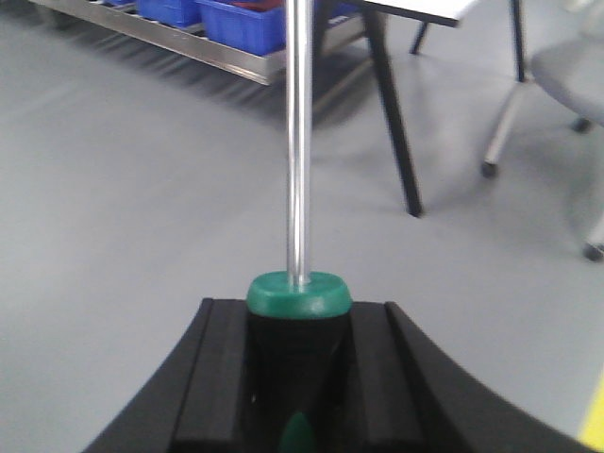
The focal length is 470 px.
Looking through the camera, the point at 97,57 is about 2.66 m away.
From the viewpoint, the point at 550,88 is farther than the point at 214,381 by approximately 1.31 m.
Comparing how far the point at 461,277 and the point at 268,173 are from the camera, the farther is the point at 268,173.
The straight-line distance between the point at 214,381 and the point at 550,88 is 1.56 m.
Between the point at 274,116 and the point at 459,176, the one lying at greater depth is the point at 274,116.
